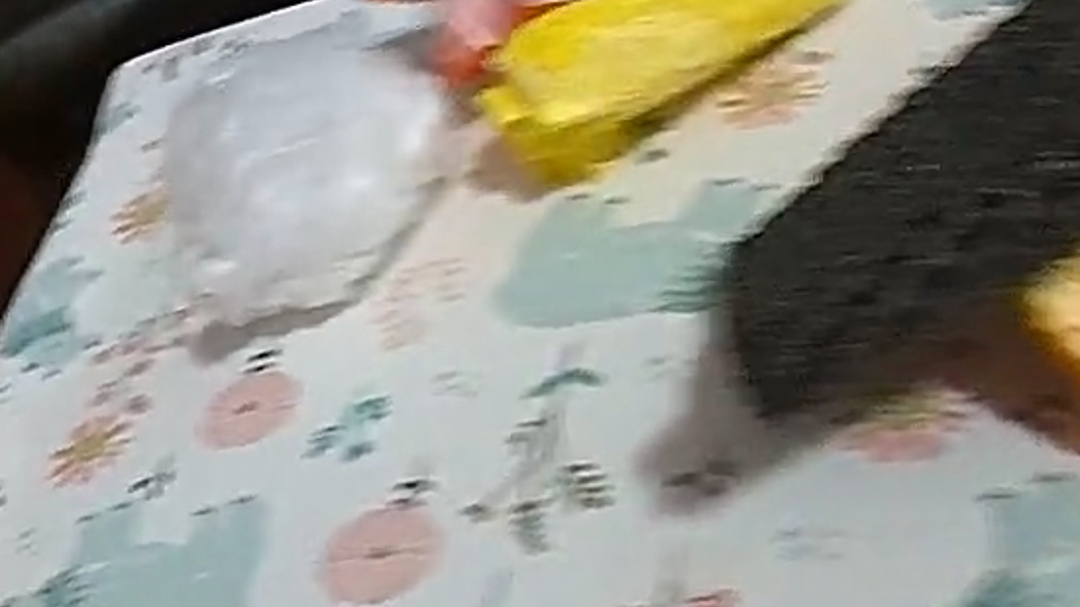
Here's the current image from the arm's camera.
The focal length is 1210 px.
If the two vertical halves of the frame changed places, would the white plastic bag seen at (309, 154) be found to the left of the centre line?
A: yes B: no
Answer:
B
For the white plastic bag seen at (309, 154) to be kept by the crop, which half of the frame should be trimmed off, right or left?
A: right B: left
Answer:
A
